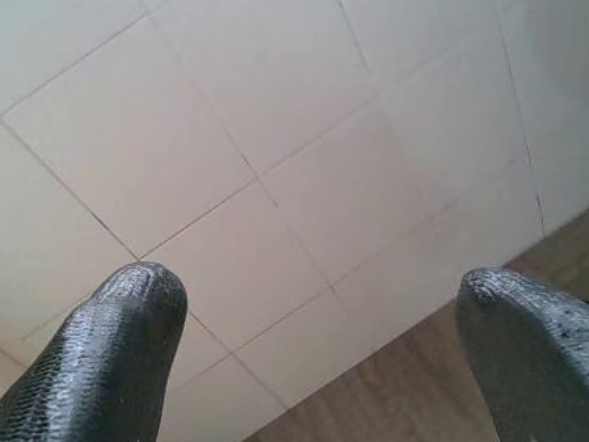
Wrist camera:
Q: How far away does point 426,202 sit from the point where this was shot? A rough figure will do.
A: 843 millimetres
Q: How far away does point 323,361 sit from the point where this was shot? A rough figure will do.
A: 959 millimetres
Q: How far away does point 106,11 sit from the point where this was shot? A rough figure will do.
A: 546 millimetres
Q: How far away does point 493,217 sit from the point where this was shot? A rough figure will do.
A: 900 millimetres
